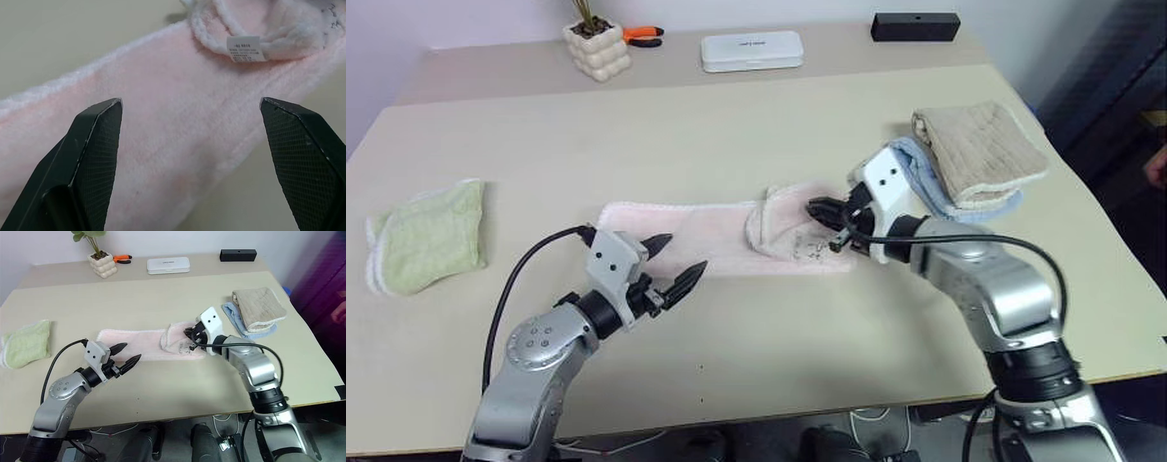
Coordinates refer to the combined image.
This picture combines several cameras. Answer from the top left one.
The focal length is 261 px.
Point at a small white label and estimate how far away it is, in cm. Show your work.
Pixel: (246, 49)
Edge pixels: (227, 49), (261, 49)
Size in the image = 261 - 227 = 34 px
Real size ≈ 2.2 cm
Depth = focal length * real size / size in the image = 261 * 2.2 / 34 = 16.9 cm
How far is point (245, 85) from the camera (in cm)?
16.4
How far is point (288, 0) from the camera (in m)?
0.18
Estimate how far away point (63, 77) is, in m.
0.17
